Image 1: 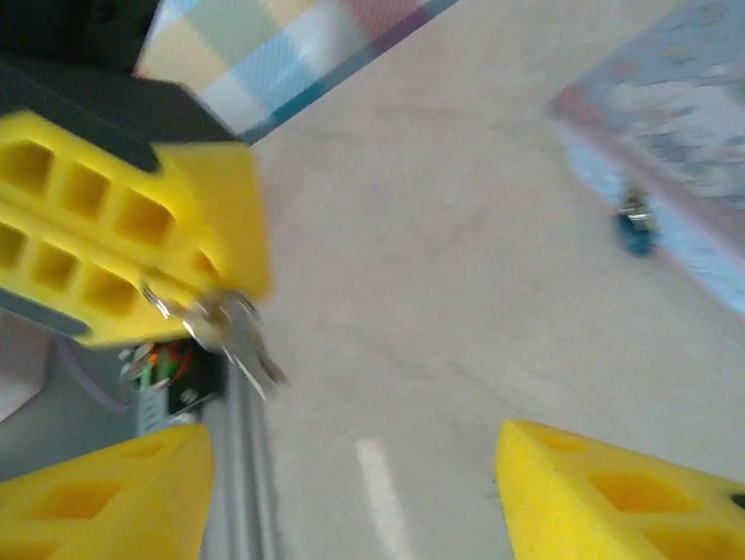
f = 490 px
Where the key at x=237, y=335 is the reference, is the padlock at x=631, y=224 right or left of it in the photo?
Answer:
right
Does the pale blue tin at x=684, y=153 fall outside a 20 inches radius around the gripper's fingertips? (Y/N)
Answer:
N
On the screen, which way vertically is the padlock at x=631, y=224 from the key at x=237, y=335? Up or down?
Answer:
up
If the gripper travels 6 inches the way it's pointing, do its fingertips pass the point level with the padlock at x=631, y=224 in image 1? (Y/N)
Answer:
N
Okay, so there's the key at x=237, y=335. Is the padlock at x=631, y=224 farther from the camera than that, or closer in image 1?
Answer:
farther
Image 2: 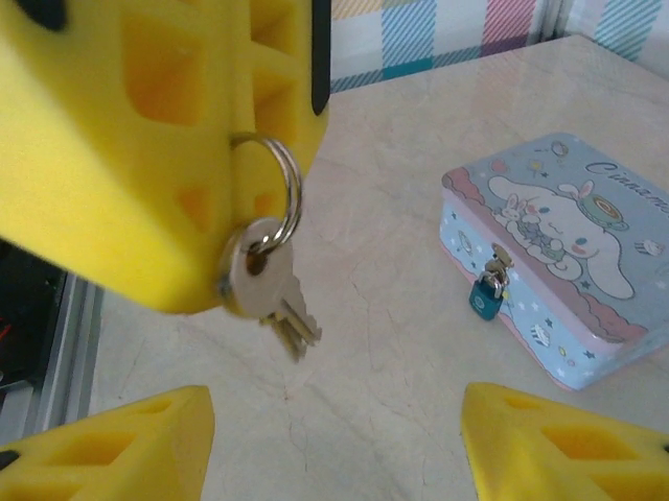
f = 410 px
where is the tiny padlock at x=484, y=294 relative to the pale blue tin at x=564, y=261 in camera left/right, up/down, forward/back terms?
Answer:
left by 1.4 inches, down by 1.0 inches, forward by 1.9 inches
